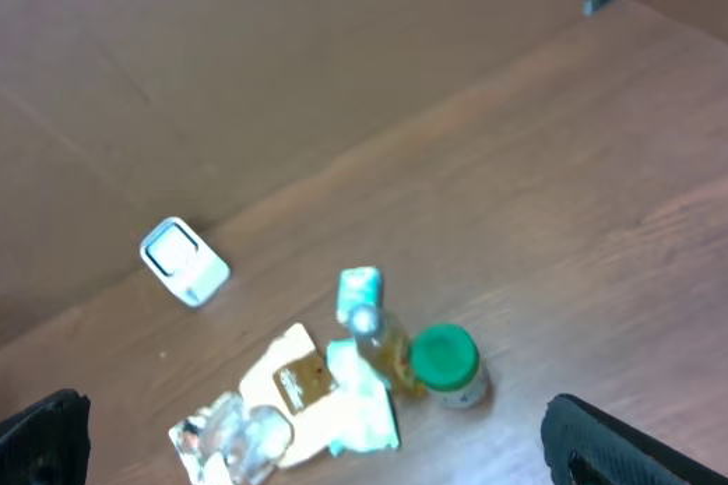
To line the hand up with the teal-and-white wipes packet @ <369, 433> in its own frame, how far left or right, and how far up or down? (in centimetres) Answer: You'd move 4 centimetres right and 32 centimetres down.
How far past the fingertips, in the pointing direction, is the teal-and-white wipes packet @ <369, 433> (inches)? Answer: 12 inches more.
